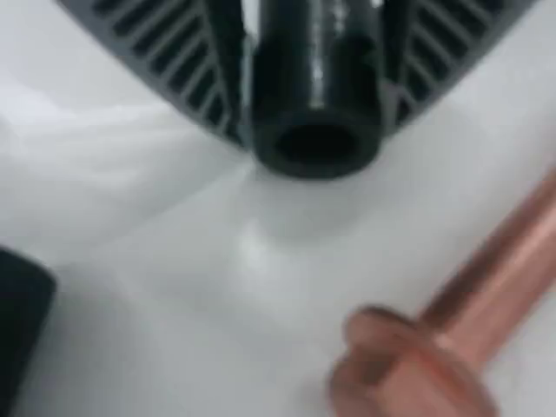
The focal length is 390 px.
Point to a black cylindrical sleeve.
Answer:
(317, 143)

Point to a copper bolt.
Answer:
(435, 347)

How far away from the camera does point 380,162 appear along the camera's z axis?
0.117m
